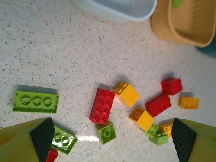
How far from the tips of my gripper is the red brick located at [102, 105]?

0.183 m

